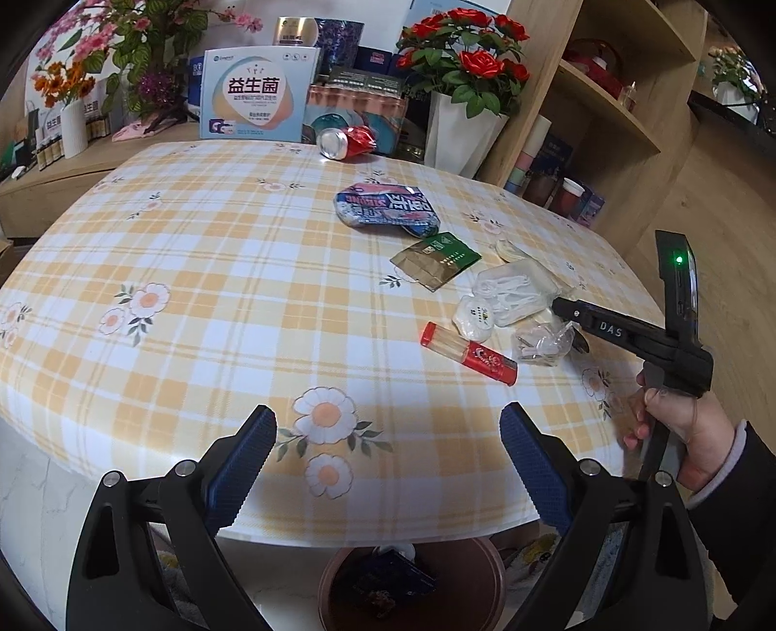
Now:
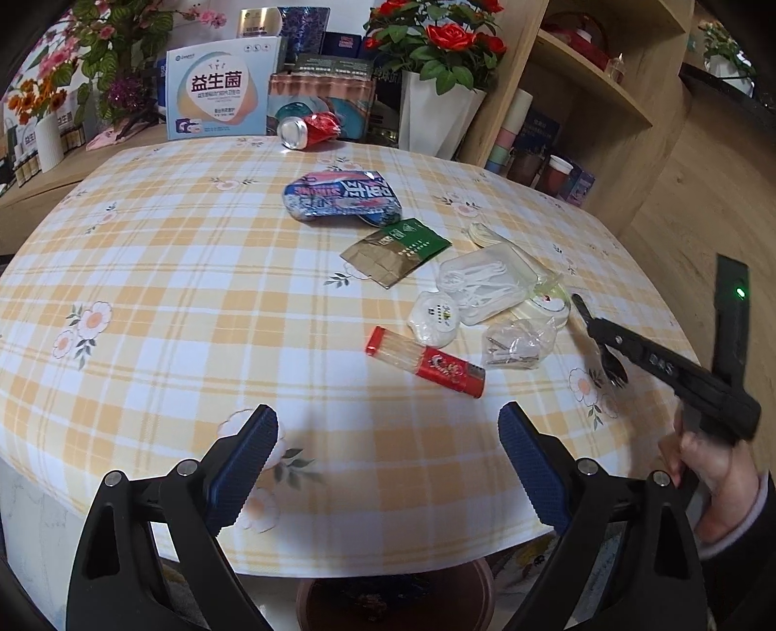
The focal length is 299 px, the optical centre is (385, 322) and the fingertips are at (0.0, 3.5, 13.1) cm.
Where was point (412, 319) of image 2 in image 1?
[458, 317]
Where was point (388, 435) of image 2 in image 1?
[443, 412]
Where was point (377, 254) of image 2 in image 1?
[422, 261]
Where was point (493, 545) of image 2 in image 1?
[525, 514]
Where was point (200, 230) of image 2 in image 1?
[255, 226]
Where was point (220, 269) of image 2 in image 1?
[281, 263]
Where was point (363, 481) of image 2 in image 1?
[425, 450]
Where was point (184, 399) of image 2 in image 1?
[256, 376]
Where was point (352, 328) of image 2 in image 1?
[406, 322]
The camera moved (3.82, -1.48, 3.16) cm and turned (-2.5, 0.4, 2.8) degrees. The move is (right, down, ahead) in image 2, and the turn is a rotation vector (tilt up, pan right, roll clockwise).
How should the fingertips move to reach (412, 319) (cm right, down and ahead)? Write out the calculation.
Match in image 1: (458, 317)
Lens distortion: small
With the camera's turn undone = (458, 317) rotated by (2.5, -0.4, -2.8) degrees = (455, 300)
Parallax in x = 455 - 412 = 43 px
Pixels from centre = 455 - 385 = 70 px
Depth = (focal length × move right - pixels from centre × move ahead) / parallax = (299 × 3.82 - 70 × 3.16) / 43 = (1142.18 - 221.2) / 43 = 920.98 / 43 = 21.4 cm
Right of the camera = (x - centre x) × depth / focal length = (412 - 385) × 21.4 / 299 = 1.9 cm
Down from the camera = (y - centre y) × depth / focal length = (319 - 322) × 21.4 / 299 = -0.2 cm
From the fingertips = (right, down, depth) - fingertips = (1.9, -0.2, 21.4) - (0.0, 3.5, 13.1) = (1.9, -3.7, 8.3) cm
Between the fingers? no
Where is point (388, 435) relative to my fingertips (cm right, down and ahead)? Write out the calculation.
Match in image 1: (443, 412)
Lens distortion: small
With the camera's turn undone = (443, 412) rotated by (2.5, -0.4, -2.8) degrees = (444, 395)
Parallax in x = 444 - 388 = 56 px
Pixels from centre = 444 - 385 = 59 px
Depth = (focal length × move right - pixels from centre × move ahead) / parallax = (299 × 3.82 - 59 × 3.16) / 56 = (1142.18 - 186.44) / 56 = 955.74 / 56 = 17.1 cm
Right of the camera ≈ 0.2 cm
Down from the camera ≈ 6.7 cm
From the fingertips = (right, down, depth) - fingertips = (0.2, 6.7, 17.1) - (0.0, 3.5, 13.1) = (0.2, 3.2, 4.0) cm
Between the fingers? no
